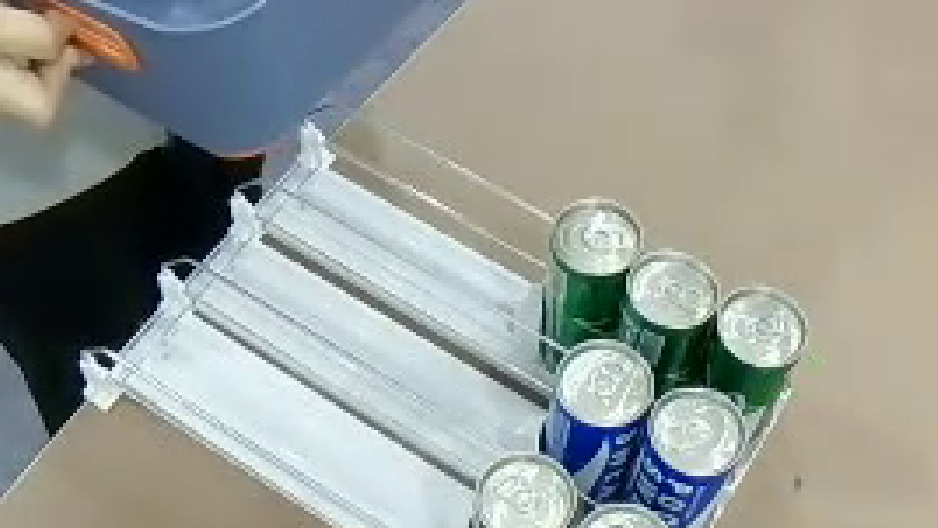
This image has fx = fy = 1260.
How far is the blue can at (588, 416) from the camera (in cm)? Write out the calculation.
Actual size ~ 4.9 cm
Edges: (552, 407), (643, 432)
Size in the image = sqrt((643 - 552)**2 + (432 - 407)**2) = 94 px
Distance from the camera = focal length * actual size / size in the image = 1260 * 4.9 / 94 = 65.7 cm
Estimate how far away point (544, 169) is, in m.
0.888
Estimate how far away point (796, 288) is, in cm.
86.8
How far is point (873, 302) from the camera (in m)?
0.870
